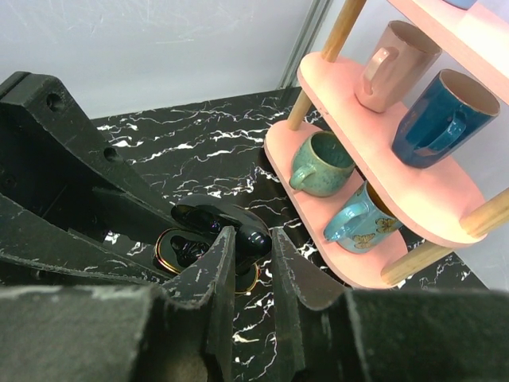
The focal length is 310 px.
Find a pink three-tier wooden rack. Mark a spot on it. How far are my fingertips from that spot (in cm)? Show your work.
Where the fingertips would meet: at (253, 235), depth ≈ 14.9 cm
Pink three-tier wooden rack: at (437, 200), depth ≈ 40.7 cm
Ahead = object depth - fingertip depth = 40.7 - 14.9 = 25.8 cm
Right of the fingertips ≈ 23.9 cm
Down from the fingertips ≈ -1.1 cm
Distance = √(ahead² + right² + down²) = √(25.8² + 23.9² + (-1.1)²) = 35.2 cm
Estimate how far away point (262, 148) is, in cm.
65.4
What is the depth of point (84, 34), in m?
0.490
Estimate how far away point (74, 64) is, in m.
0.516
